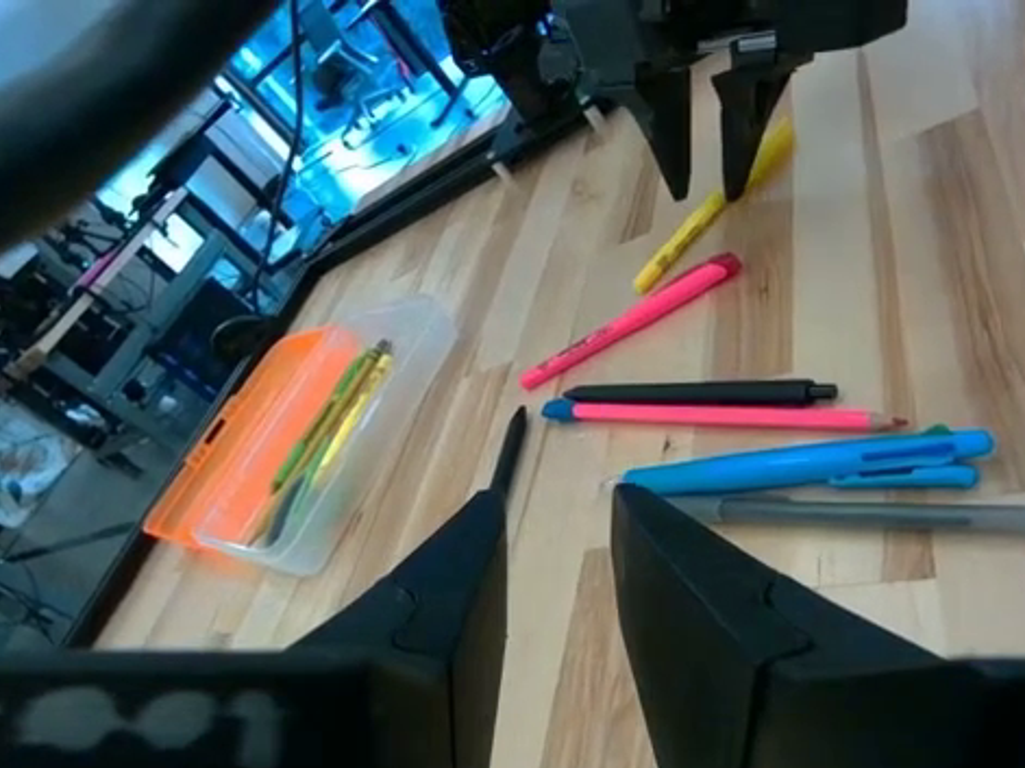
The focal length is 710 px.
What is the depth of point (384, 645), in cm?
6.1
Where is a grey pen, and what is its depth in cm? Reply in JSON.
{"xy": [721, 510], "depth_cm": 26.6}
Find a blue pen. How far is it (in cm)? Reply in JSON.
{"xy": [899, 460], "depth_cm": 23.1}
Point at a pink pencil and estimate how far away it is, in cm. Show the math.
Pixel: (721, 268)
Opposite edges: (521, 384), (737, 258)
Span in the image = sqrt((737 - 521)^2 + (384 - 258)^2) = 250 px
Actual span: about 13.7 cm
Depth = focal length * actual span / span in the image = 710 * 13.7 / 250 = 38.9 cm
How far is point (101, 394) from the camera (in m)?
3.29
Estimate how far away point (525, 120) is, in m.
0.66
